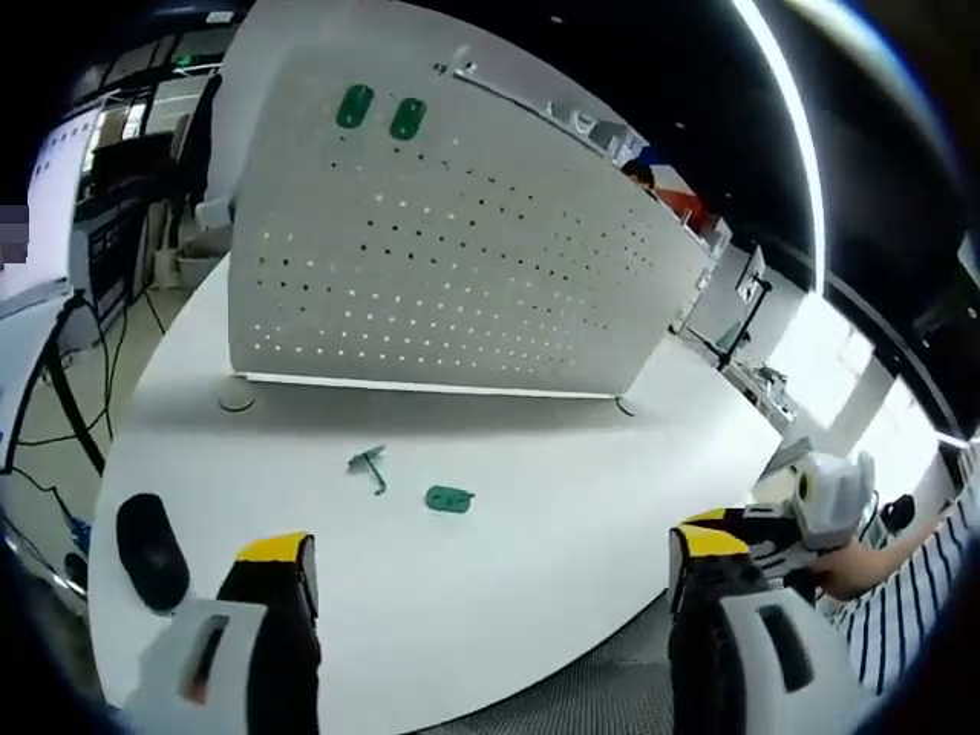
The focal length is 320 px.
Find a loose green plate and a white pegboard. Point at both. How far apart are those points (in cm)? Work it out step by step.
Loose green plate: at (449, 498), depth ≈ 30.6 cm
White pegboard: at (444, 245), depth ≈ 31.9 cm
Gap in the image plane ≈ 26.0 cm
Depth gap = 31.9 − 30.6 = 1.3 cm
Straight-line distance = √(gap in the image plane² + depth gap²) = √(26.0² + 1.3²) = 26.0 cm
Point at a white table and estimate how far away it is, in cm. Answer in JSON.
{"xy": [506, 613], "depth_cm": 23.2}
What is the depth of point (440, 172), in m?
0.264
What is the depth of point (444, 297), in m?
0.363
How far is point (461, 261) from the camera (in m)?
0.339
